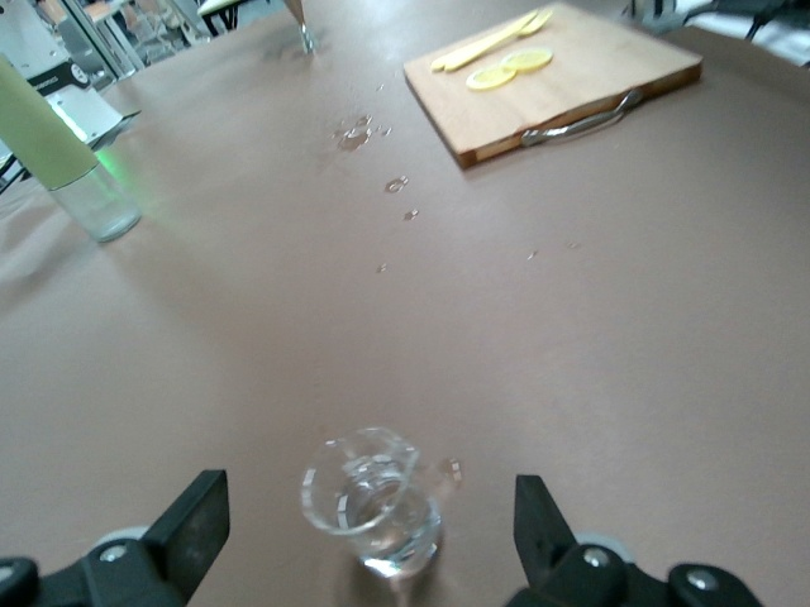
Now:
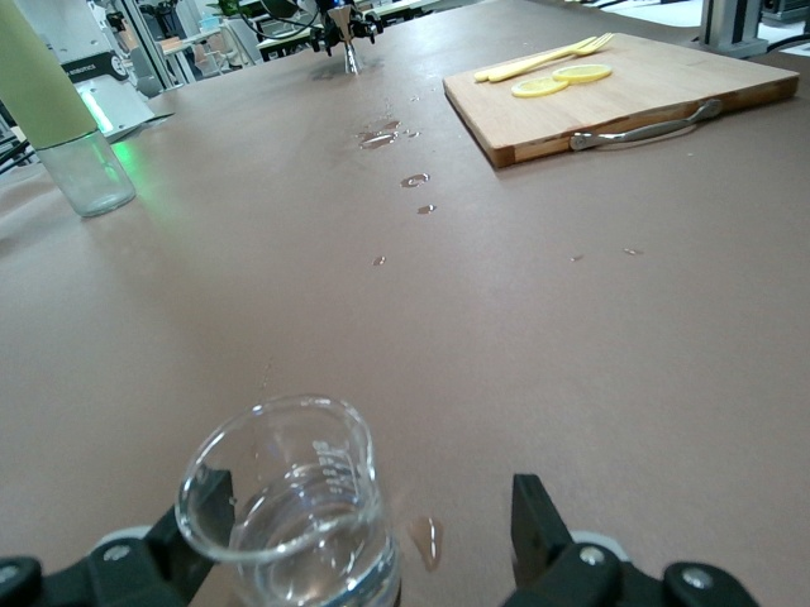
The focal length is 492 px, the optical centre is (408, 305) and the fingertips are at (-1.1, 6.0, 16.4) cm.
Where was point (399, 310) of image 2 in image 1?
[405, 311]
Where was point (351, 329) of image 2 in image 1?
[371, 331]
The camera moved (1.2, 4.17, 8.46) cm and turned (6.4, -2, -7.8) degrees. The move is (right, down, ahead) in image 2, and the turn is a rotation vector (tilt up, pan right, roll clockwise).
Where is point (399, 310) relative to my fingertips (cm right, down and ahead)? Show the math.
Same point in image 1: (405, 311)
Lens distortion: small
Corrected for the turn = (405, 311) rotated by (-6.4, 2, 7.8) degrees = (418, 367)
Parallax in y = 367 - 310 = 57 px
Pixels from centre = 367 - 305 = 62 px
Depth = (focal length × move down - pixels from centre × move ahead) / parallax = (492 × 4.17 - 62 × 8.46) / 57 = (2051.64 - 524.52) / 57 = 1527.12 / 57 = 26.8 cm
Right of the camera = (x - centre x) × depth / focal length = (399 - 408) × 26.8 / 492 = -0.5 cm
Down from the camera = (y - centre y) × depth / focal length = (310 - 305) × 26.8 / 492 = 0.3 cm
Offset = (right, down, depth) - fingertips = (-0.5, 0.3, 26.8) - (-1.1, 6.0, 16.4) = (0.6, -5.7, 10.4) cm
Would closing now pinch that exact spot? no
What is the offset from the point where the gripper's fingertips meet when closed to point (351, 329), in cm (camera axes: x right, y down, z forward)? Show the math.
Same point in image 1: (371, 331)
Lens distortion: small
Corrected for the turn = (371, 331) rotated by (-6.4, 2, 7.8) degrees = (381, 382)
Parallax in y = 382 - 329 = 53 px
Pixels from centre = 382 - 305 = 77 px
Depth = (focal length × move down - pixels from centre × move ahead) / parallax = (492 × 4.17 - 77 × 8.46) / 53 = (2051.64 - 651.42) / 53 = 1400.22 / 53 = 26.4 cm
Right of the camera = (x - centre x) × depth / focal length = (351 - 408) × 26.4 / 492 = -3.1 cm
Down from the camera = (y - centre y) × depth / focal length = (329 - 305) × 26.4 / 492 = 1.3 cm
Offset = (right, down, depth) - fingertips = (-3.1, 1.3, 26.4) - (-1.1, 6.0, 16.4) = (-2.0, -4.7, 10.0) cm
Would closing now pinch that exact spot? no
